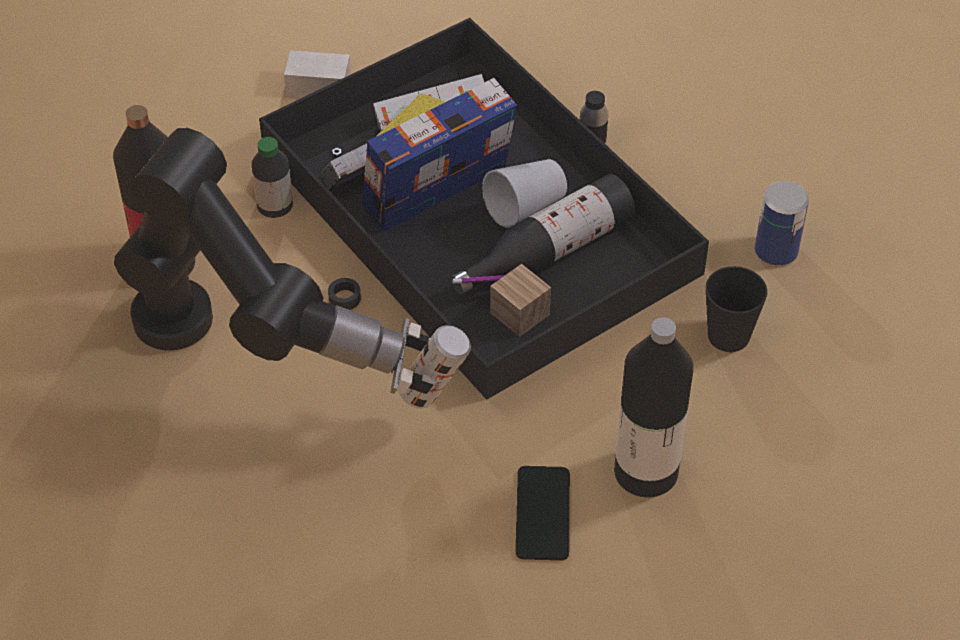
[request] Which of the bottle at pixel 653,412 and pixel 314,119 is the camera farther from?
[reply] pixel 314,119
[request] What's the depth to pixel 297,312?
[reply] approx. 241 centimeters
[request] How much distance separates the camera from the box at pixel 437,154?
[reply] approx. 274 centimeters
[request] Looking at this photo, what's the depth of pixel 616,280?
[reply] approx. 276 centimeters
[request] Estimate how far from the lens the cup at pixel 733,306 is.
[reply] approx. 269 centimeters
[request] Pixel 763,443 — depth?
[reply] approx. 257 centimeters
